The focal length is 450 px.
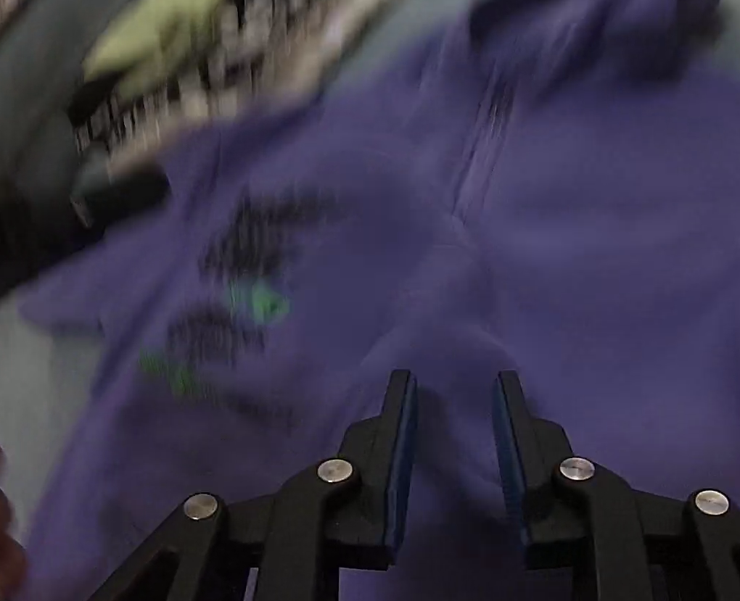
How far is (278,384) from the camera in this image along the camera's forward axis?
18.8cm

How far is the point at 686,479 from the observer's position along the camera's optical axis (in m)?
0.099

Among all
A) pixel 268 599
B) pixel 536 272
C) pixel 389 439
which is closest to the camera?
pixel 268 599

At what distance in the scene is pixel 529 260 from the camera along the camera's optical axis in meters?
0.165

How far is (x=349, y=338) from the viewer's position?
0.183 metres

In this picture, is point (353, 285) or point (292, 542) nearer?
point (292, 542)

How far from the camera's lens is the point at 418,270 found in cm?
18.3

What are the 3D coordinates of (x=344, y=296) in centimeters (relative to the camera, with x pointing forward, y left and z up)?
(19.6, 1.1, 0.2)

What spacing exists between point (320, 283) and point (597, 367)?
0.126 m

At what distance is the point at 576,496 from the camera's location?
74 mm

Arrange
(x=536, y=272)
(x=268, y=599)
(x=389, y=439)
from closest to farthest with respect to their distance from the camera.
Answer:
(x=268, y=599), (x=389, y=439), (x=536, y=272)

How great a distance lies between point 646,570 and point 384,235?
0.172 metres

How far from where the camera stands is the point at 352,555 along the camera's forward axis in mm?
73

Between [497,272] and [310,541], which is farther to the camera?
[497,272]

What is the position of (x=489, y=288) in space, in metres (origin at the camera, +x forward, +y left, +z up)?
(0.166, -0.045, 0.004)

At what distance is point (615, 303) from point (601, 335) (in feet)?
0.044

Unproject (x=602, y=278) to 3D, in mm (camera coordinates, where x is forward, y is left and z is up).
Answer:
(148, -85, 7)

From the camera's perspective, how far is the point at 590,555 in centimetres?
5.9

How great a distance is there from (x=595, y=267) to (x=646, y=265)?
20 millimetres

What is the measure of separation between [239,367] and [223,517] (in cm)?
12.9

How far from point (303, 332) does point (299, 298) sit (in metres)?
0.019

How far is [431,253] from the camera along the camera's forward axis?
0.606 feet
